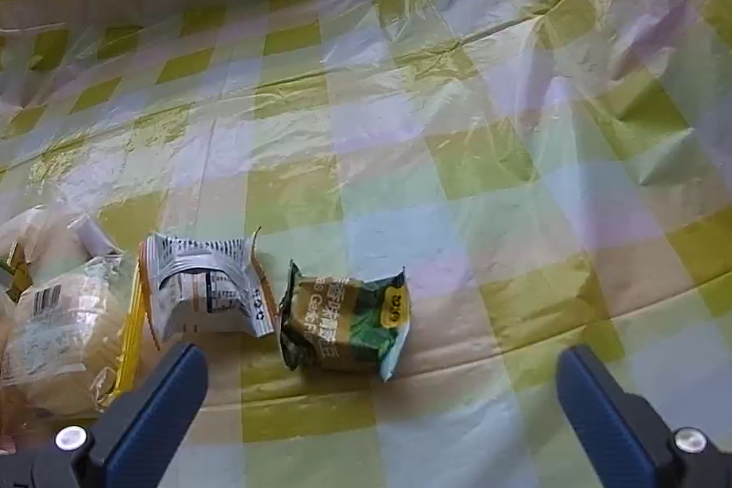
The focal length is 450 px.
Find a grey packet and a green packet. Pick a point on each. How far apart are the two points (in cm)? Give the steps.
Grey packet: at (207, 290), depth ≈ 17.8 cm
Green packet: at (345, 326), depth ≈ 17.4 cm
Offset across the image ≈ 6.1 cm
Depth offset = 17.8 − 17.4 = 0.4 cm
Distance = √(offset across the image² + depth offset²) = √(6.1² + 0.4²) = 6.1 cm
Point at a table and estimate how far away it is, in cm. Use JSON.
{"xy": [522, 221], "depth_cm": 22.2}
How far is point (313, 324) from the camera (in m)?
0.173
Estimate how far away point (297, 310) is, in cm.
17.5
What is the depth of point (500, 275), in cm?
20.3
